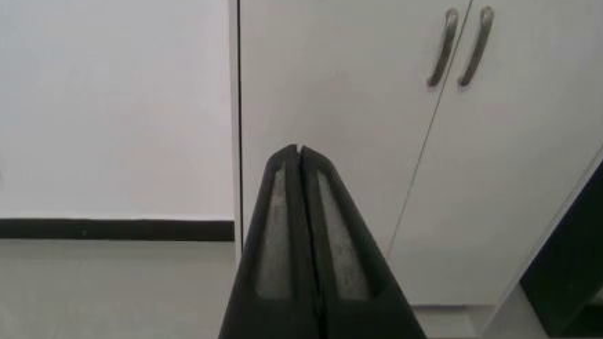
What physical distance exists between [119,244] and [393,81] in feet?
2.62

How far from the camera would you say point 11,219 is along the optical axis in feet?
3.25

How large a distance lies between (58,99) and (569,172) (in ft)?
2.78

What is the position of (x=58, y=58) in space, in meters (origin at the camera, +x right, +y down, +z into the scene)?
(-0.425, -0.195, 0.761)

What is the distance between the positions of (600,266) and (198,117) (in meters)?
0.77

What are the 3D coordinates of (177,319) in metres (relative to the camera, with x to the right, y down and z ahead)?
(-0.263, 0.316, 0.930)

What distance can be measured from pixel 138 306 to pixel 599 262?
0.89 m

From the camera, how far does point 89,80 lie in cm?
79.3

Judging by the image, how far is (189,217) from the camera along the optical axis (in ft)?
3.40

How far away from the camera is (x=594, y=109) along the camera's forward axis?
1.946ft

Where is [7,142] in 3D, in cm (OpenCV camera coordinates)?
(-59.2, -5.5, 86.3)

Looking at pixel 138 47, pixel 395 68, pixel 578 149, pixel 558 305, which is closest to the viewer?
pixel 395 68

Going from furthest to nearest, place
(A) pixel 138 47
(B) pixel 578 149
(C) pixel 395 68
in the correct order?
(A) pixel 138 47 > (B) pixel 578 149 > (C) pixel 395 68

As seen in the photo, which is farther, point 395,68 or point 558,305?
point 558,305

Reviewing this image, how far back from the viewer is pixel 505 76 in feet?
1.80

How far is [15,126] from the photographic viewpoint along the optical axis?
0.84 metres

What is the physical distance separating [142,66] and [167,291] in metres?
0.49

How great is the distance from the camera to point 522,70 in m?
0.55

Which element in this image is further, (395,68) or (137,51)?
(137,51)

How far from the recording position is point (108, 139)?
87.9cm

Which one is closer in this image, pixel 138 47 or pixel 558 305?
pixel 138 47

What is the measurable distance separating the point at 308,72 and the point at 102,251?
0.77 m

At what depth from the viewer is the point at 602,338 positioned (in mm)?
1006
